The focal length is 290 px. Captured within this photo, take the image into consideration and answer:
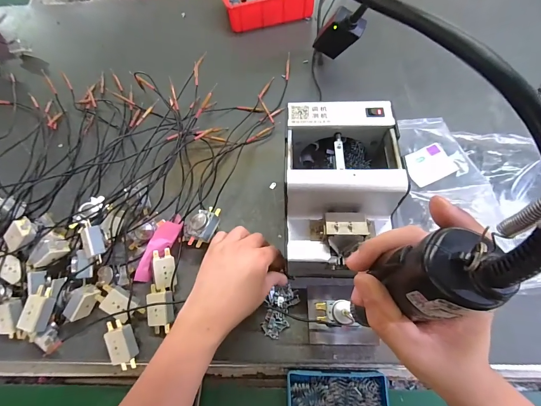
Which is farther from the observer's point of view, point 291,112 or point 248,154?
point 248,154

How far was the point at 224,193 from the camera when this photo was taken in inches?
18.30

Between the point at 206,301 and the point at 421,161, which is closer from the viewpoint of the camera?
the point at 206,301

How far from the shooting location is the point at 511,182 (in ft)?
1.345

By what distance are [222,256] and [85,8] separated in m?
0.774

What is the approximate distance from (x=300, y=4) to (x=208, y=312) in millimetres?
626

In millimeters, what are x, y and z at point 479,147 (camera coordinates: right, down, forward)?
(314, -85, 442)

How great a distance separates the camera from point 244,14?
1.978 feet

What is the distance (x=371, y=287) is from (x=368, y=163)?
0.810 feet

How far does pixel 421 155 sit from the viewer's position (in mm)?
403

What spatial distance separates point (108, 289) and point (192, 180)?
0.197 meters

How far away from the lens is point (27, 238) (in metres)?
0.381

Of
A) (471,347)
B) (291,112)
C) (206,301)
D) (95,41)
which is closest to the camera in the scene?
(471,347)

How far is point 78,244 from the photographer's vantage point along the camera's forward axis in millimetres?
405

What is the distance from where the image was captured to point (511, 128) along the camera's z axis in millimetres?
484

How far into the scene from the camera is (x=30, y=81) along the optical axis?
0.608 meters

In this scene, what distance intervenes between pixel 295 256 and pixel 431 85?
0.449 meters

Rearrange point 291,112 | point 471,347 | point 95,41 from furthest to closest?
1. point 95,41
2. point 291,112
3. point 471,347

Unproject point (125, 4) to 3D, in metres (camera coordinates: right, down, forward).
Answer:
(-0.360, -0.493, 0.695)

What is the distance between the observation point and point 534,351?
369 mm

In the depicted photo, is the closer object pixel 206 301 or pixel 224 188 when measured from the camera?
pixel 206 301

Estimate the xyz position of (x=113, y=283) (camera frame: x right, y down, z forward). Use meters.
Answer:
(-0.204, 0.104, 0.385)

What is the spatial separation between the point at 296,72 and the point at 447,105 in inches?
11.11
